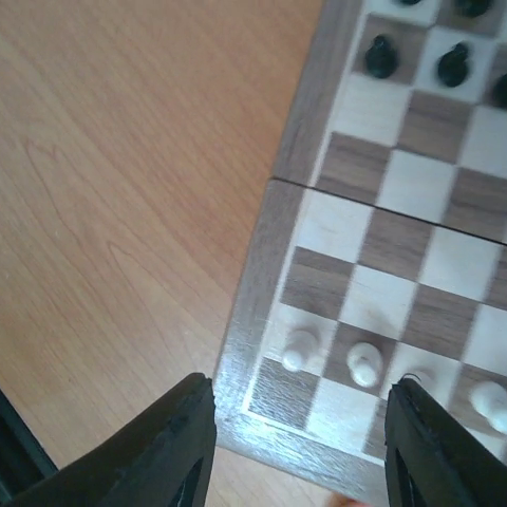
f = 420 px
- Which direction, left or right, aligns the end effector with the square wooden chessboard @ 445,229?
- Right
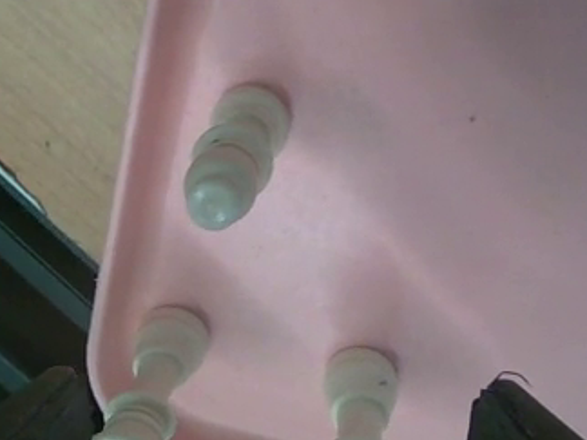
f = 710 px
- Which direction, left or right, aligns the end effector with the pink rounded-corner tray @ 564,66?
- Right
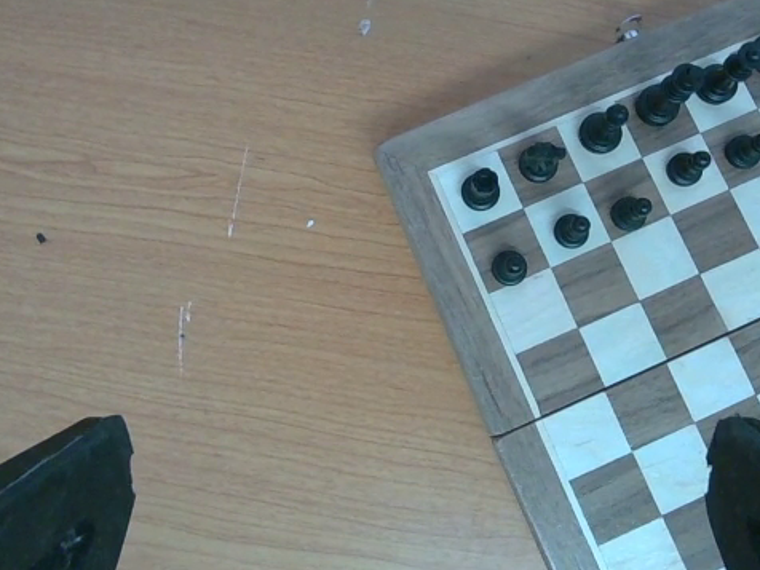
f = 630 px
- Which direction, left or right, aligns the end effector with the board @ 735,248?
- Right
